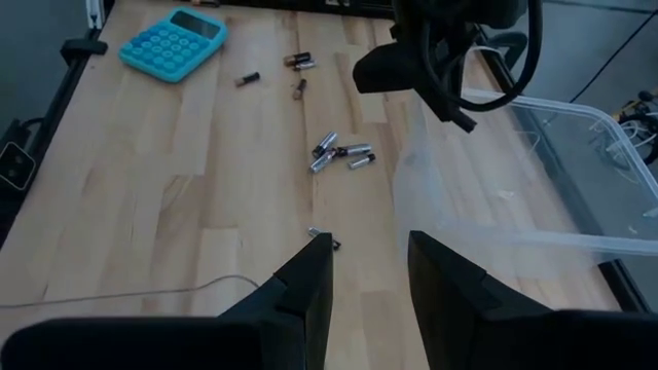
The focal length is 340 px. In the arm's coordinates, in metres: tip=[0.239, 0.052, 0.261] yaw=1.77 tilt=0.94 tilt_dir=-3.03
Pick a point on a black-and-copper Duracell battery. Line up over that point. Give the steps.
Black-and-copper Duracell battery: at (330, 139)
Where the gripper would land: (310, 352)
Gap right in the image ≈ 0.016 m
Gap up in the image ≈ 0.282 m
Image right, in the arm's axes = (cos(yaw), sin(yaw)) = (cos(1.77), sin(1.77)) = (-0.198, 0.980)
Image up, in the arm's axes = (-sin(yaw), cos(yaw)) = (-0.980, -0.198)
Move = gap right * image right + gap up * image up = 0.016 * (-0.198, 0.980) + 0.282 * (-0.980, -0.198) = (-0.280, -0.040) m
Target = tip + move = (0.239, 0.052) + (-0.280, -0.040) = (-0.041, 0.012) m
Distance to move = sqrt((-0.280)^2 + (-0.040)^2) = 0.283 m
Lined up before the move (within 0.02 m)? 0.283 >= 0.02, so no
